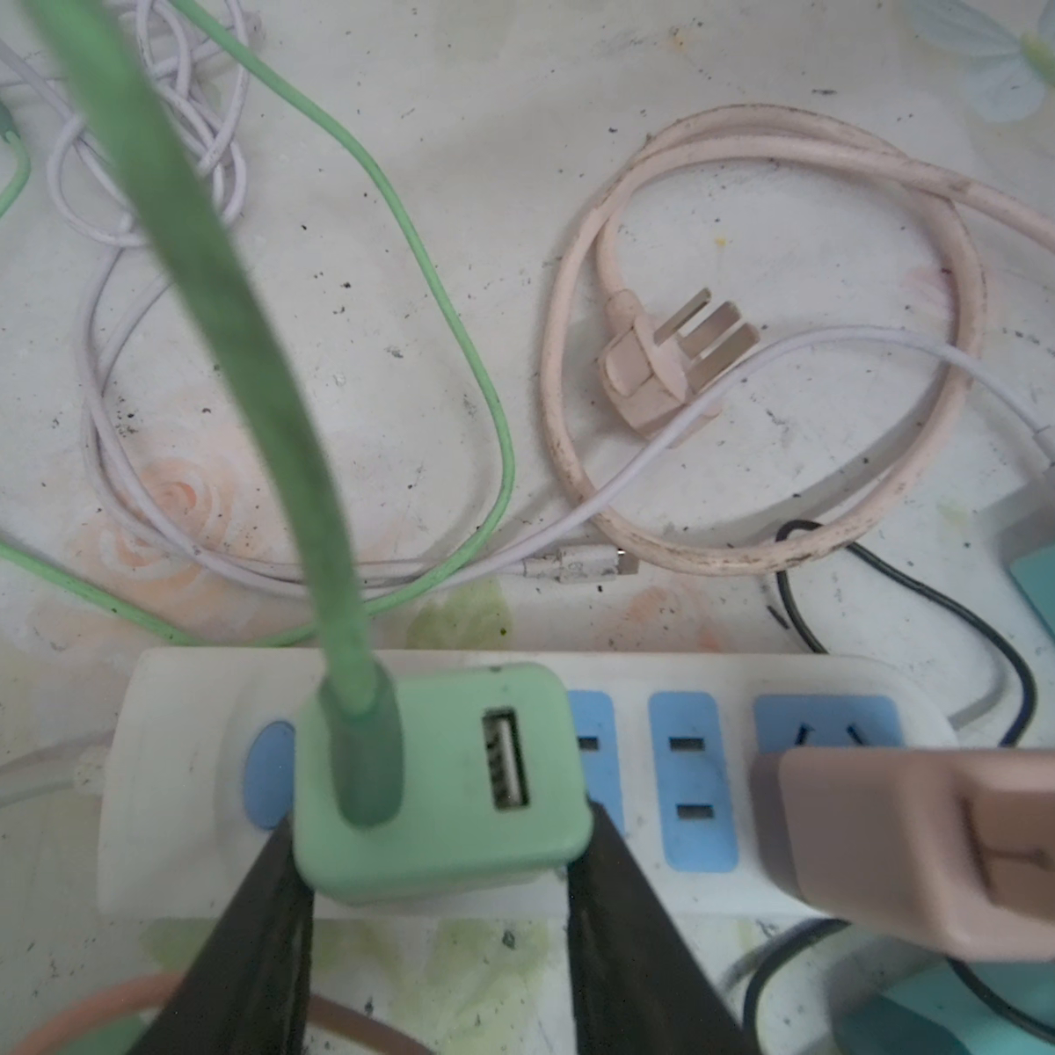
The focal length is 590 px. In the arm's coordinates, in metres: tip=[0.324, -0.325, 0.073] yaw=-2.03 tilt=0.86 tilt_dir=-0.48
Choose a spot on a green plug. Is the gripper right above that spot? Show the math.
Green plug: pixel (437, 785)
Where the gripper would land: (436, 850)
Offset right in the image ≈ -0.001 m
Offset up in the image ≈ 0.009 m
Image right, in the arm's axes = (cos(yaw), sin(yaw)) = (cos(-2.03), sin(-2.03)) = (-0.443, -0.896)
Image up, in the arm's axes = (-sin(yaw), cos(yaw)) = (0.896, -0.443)
Move = offset right × image right + offset up × image up = -0.001 × (-0.443, -0.896) + 0.009 × (0.896, -0.443) = (0.009, -0.003) m
Target = tip + move = (0.324, -0.325) + (0.009, -0.003) = (0.333, -0.328) m
Distance to move = √(0.009² + (-0.003)²) = 0.009 m
Lined up (within 0.02 m)? 0.009 < 0.02, so yes
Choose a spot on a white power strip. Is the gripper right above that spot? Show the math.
White power strip: pixel (696, 680)
Where the gripper would land: (436, 850)
Offset right in the image ≈ 0.060 m
Offset up in the image ≈ 0.027 m
Image right, in the arm's axes = (cos(yaw), sin(yaw)) = (cos(-2.03), sin(-2.03)) = (-0.443, -0.896)
Image up, in the arm's axes = (-sin(yaw), cos(yaw)) = (0.896, -0.443)
Move = offset right × image right + offset up × image up = 0.060 × (-0.443, -0.896) + 0.027 × (0.896, -0.443) = (-0.002, -0.066) m
Target = tip + move = (0.324, -0.325) + (-0.002, -0.066) = (0.322, -0.391) m
Distance to move = √((-0.002)² + (-0.066)²) = 0.066 m
Lined up (within 0.02 m)? 0.066 ≥ 0.02, so no
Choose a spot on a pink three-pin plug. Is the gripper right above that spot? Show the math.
Pink three-pin plug: pixel (658, 366)
Where the gripper would land: (436, 850)
Offset right in the image ≈ 0.063 m
Offset up in the image ≈ 0.107 m
Image right, in the arm's axes = (cos(yaw), sin(yaw)) = (cos(-2.03), sin(-2.03)) = (-0.443, -0.896)
Image up, in the arm's axes = (-sin(yaw), cos(yaw)) = (0.896, -0.443)
Move = offset right × image right + offset up × image up = 0.063 × (-0.443, -0.896) + 0.107 × (0.896, -0.443) = (0.068, -0.104) m
Target = tip + move = (0.324, -0.325) + (0.068, -0.104) = (0.392, -0.429) m
Distance to move = √(0.068² + (-0.104)²) = 0.124 m
Lined up (within 0.02 m)? 0.124 ≥ 0.02, so no
